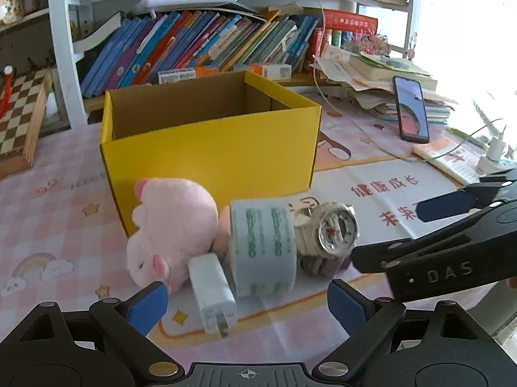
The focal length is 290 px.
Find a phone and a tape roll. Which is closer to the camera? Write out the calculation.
Phone: at (408, 95), depth ≈ 54.6 cm
Tape roll: at (262, 247), depth ≈ 20.8 cm
Depths: 20.8 < 54.6
Closer: tape roll
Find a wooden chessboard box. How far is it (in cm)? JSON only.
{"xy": [6, 152], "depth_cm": 39.3}
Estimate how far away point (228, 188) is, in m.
0.325
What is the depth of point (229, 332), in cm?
22.8
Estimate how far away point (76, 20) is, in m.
0.594
